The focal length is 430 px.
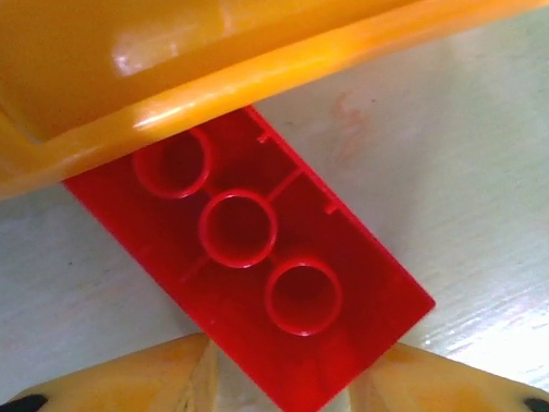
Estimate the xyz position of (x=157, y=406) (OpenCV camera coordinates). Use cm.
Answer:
(-1.7, 2.9, 6.3)

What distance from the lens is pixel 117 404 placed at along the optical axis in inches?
2.83

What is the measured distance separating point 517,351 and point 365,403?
4.1 cm

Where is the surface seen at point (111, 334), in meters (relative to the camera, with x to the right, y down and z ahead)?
(-0.036, 0.028, 0.096)

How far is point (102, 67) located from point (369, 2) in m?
0.033

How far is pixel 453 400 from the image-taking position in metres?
0.070

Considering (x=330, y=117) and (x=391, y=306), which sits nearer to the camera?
(x=391, y=306)

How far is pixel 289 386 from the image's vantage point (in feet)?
0.217

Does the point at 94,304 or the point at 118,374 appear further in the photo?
the point at 94,304

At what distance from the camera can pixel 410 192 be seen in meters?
0.092

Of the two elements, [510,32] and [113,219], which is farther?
[510,32]

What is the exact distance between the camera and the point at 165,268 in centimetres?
6.2

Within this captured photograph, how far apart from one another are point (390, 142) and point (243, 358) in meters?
0.054

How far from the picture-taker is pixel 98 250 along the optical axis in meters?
0.094

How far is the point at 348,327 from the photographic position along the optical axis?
6.4cm

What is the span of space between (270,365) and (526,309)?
63 millimetres

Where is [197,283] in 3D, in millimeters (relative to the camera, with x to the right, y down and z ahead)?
(-11, 11, 63)

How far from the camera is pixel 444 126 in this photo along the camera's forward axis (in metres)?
0.091

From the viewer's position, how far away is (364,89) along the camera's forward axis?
0.296 ft

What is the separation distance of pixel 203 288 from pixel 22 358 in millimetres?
62
